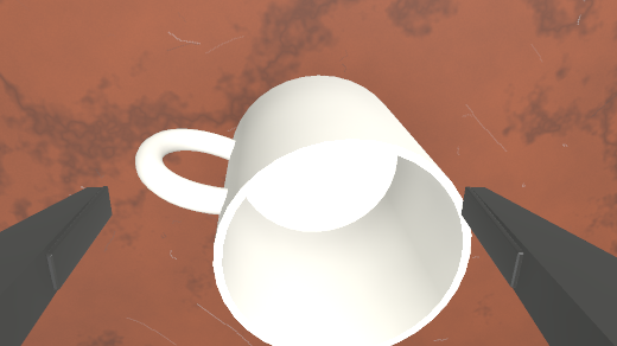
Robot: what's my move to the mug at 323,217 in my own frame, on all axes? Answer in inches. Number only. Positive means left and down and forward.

-0.7, +2.9, +4.5

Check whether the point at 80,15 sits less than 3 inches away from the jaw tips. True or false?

False.

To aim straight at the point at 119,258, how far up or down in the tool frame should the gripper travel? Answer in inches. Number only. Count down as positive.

+3.9

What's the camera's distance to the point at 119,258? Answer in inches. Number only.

9.9

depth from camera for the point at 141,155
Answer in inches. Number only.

6.6

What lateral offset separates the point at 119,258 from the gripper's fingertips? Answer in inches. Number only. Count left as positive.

+3.8

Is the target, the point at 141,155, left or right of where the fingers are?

left

